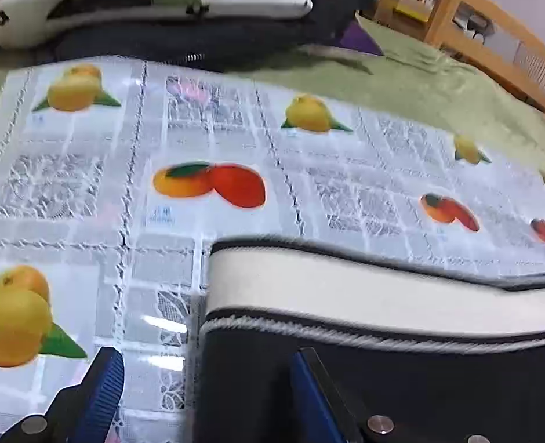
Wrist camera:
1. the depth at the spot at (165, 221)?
Around 0.233 m.
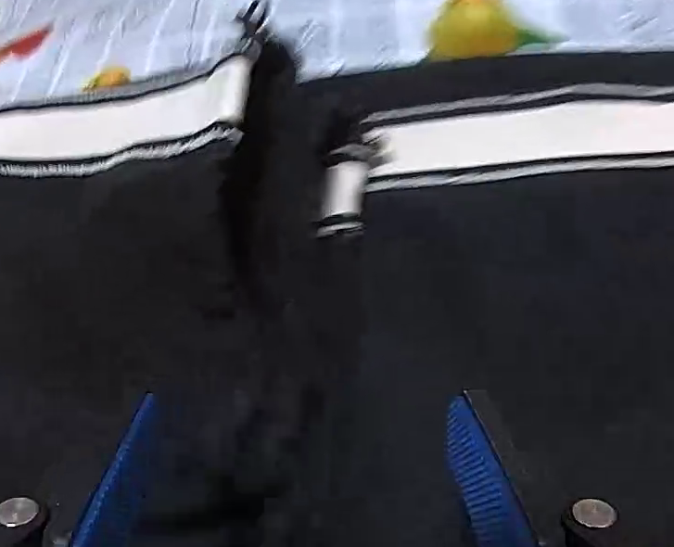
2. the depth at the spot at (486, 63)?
Around 0.274 m.
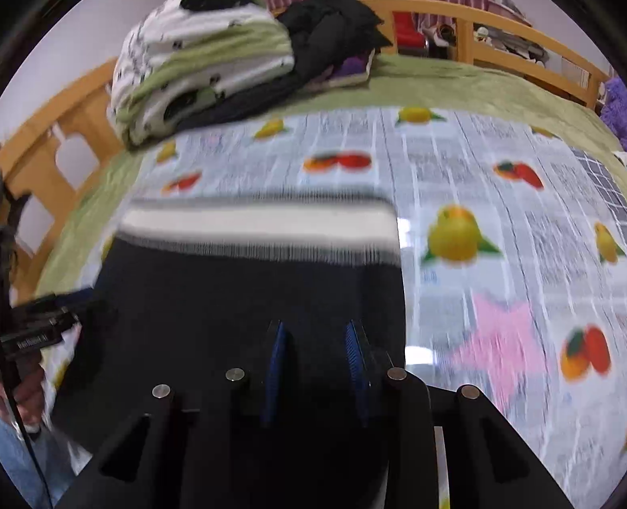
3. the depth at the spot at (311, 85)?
Around 0.477 m.
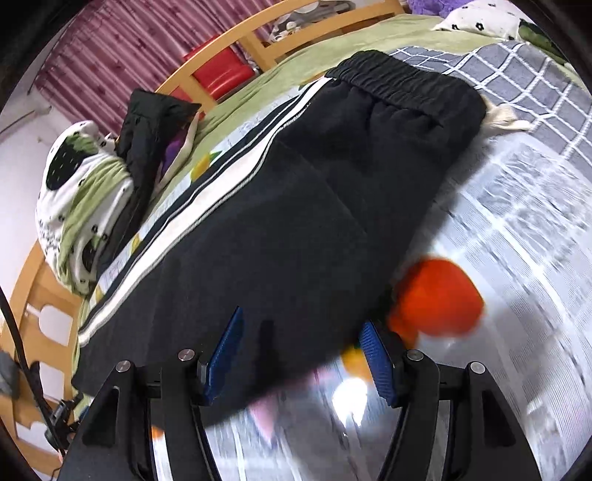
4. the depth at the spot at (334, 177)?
Around 0.152 m.
